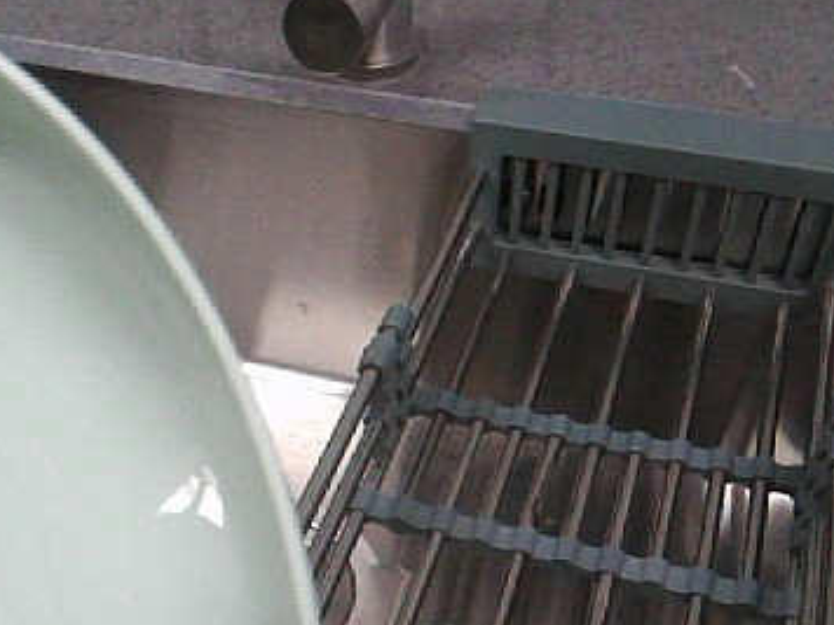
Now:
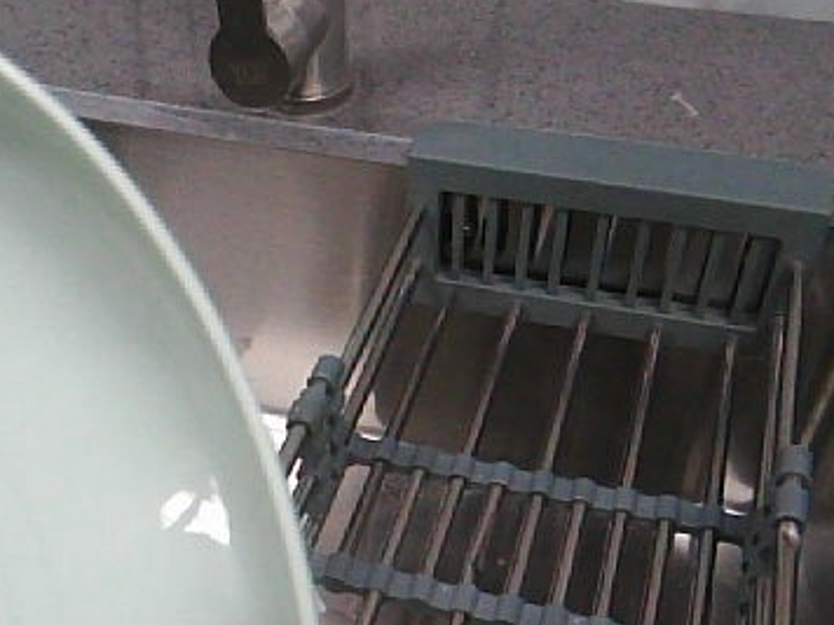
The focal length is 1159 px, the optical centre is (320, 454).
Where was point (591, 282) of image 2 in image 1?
[646, 246]
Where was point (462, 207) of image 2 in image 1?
[522, 172]
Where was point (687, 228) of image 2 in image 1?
[743, 192]
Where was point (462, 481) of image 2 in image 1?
[520, 431]
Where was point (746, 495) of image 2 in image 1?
[795, 453]
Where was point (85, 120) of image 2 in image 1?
[152, 91]
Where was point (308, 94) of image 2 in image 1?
[374, 62]
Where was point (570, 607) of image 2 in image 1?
[626, 549]
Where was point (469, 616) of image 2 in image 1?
[529, 556]
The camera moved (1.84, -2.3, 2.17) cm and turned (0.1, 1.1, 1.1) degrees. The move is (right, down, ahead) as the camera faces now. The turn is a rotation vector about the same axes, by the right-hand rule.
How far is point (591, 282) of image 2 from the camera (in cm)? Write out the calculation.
Match in image 1: (646, 246)
Lens distortion: small
Without the rotation = (646, 246) rotated by (-0.1, -1.1, -1.1) degrees = (618, 243)
Disparity in y = 243 − 282 = -39 px
Pixels from centre = 243 − 454 = -211 px
Depth = (focal length × move down − pixels from centre × move ahead) ÷ disparity = (1159 × (-2.3) − (-211) × 2.17) ÷ (-39) = (-2665.7 − (-457.87)) ÷ (-39) = -2207.83 ÷ (-39) = 56.6 cm
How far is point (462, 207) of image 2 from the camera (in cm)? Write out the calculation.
Match in image 1: (522, 172)
Lens distortion: small
Without the rotation = (522, 172) rotated by (-0.1, -1.1, -1.1) degrees = (494, 171)
Disparity in y = 171 − 207 = -36 px
Pixels from centre = 171 − 454 = -283 px
Depth = (focal length × move down − pixels from centre × move ahead) ÷ disparity = (1159 × (-2.3) − (-283) × 2.17) ÷ (-36) = (-2665.7 − (-614.11)) ÷ (-36) = -2051.59 ÷ (-36) = 57.0 cm
